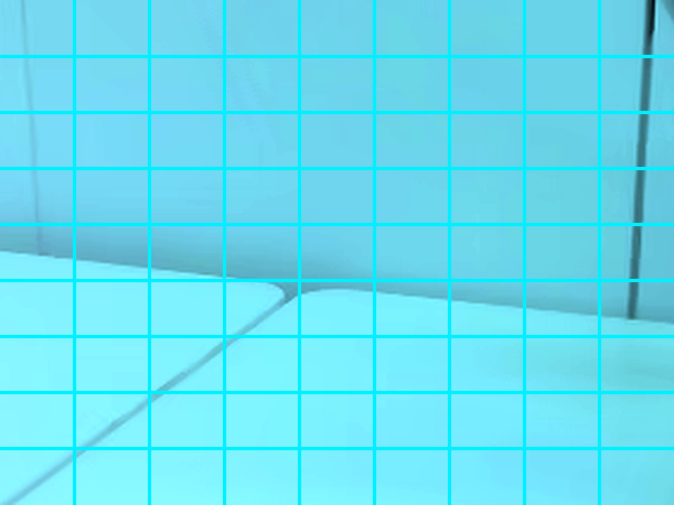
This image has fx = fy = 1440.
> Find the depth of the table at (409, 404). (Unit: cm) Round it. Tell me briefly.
68 centimetres, roughly.
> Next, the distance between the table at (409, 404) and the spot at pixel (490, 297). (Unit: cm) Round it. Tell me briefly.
About 16 centimetres.
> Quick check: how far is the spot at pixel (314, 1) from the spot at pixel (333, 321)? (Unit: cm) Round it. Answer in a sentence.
My estimate is 18 centimetres.
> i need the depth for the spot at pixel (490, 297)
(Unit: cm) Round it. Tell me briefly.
Looks like 82 centimetres.
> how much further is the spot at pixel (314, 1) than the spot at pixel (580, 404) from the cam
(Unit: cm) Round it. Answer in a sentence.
That's about 14 centimetres.
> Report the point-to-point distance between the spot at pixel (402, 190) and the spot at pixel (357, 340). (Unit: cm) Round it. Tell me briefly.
About 11 centimetres apart.
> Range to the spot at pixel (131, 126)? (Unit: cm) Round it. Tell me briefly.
Close to 87 centimetres.
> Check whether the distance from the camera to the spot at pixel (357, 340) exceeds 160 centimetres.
No.
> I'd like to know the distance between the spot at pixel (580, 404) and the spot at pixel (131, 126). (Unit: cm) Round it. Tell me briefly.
~34 centimetres
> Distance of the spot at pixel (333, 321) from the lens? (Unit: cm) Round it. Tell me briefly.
Close to 79 centimetres.
